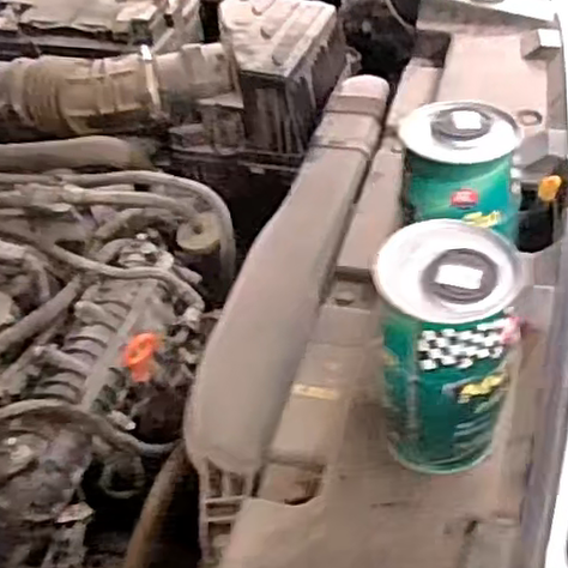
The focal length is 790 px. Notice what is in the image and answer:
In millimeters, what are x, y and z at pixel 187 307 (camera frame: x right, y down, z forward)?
(-98, 25, 844)

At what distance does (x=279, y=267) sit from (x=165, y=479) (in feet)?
0.761

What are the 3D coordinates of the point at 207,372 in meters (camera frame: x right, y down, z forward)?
(-0.067, 0.081, 0.732)

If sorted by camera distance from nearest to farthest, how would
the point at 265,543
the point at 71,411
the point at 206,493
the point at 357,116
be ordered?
the point at 265,543
the point at 206,493
the point at 71,411
the point at 357,116

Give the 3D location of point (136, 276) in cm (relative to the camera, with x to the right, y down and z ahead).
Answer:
(-14.8, -0.7, 82.7)

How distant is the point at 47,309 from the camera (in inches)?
32.21

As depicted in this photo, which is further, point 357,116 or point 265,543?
point 357,116

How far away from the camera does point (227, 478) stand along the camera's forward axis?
64.8 centimetres

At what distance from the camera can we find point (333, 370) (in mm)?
681

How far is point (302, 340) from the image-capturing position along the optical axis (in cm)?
73.0

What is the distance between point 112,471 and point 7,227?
0.336 metres

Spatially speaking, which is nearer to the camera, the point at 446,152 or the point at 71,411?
the point at 446,152

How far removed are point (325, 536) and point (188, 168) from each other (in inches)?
25.53

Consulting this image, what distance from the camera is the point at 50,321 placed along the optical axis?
2.687 feet

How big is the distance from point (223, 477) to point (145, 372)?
0.503ft

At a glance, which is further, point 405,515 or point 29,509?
point 29,509

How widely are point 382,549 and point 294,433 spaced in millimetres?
134

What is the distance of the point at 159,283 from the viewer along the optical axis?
2.738 ft

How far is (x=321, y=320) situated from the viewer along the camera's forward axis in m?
0.743

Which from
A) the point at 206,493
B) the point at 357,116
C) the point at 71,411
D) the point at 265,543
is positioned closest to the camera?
the point at 265,543

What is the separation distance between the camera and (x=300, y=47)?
1014 millimetres

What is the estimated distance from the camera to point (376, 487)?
572 mm

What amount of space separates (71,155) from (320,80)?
1.105 feet
